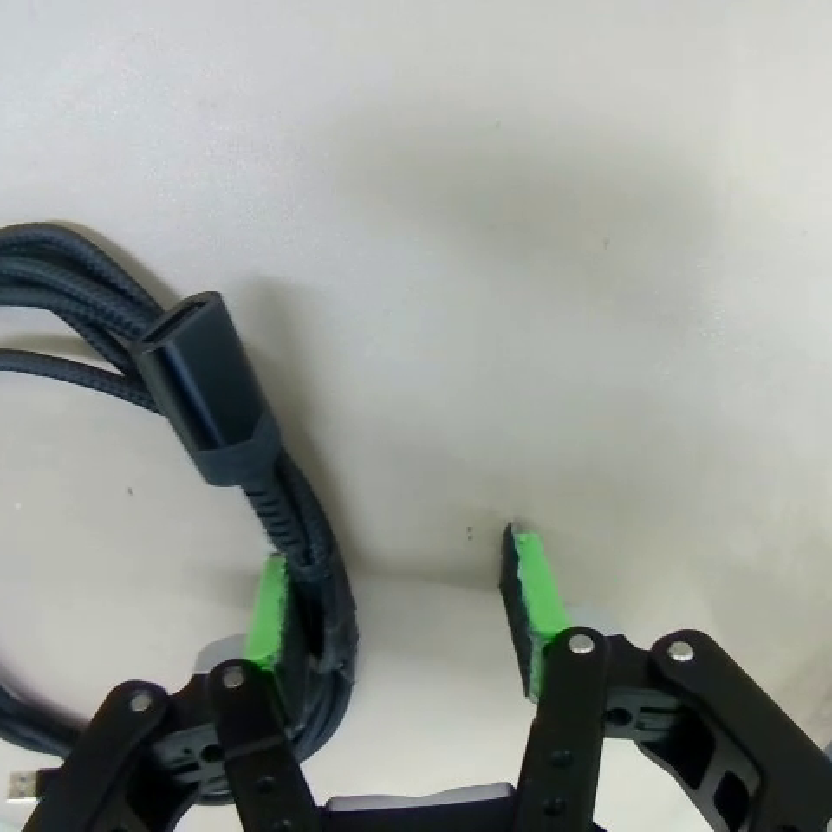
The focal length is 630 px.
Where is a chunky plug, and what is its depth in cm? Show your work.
Pixel: (214, 392)
Endpoints: (164, 415), (254, 373)
Size in the image = sqrt((254 - 164)^2 + (415 - 373)^2) = 99 px
Real size: about 1.7 cm
Distance from the camera = focal length * real size / size in the image = 630 * 1.7 / 99 = 10.8 cm
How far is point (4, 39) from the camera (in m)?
0.093
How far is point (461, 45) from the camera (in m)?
0.107
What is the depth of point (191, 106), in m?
0.106
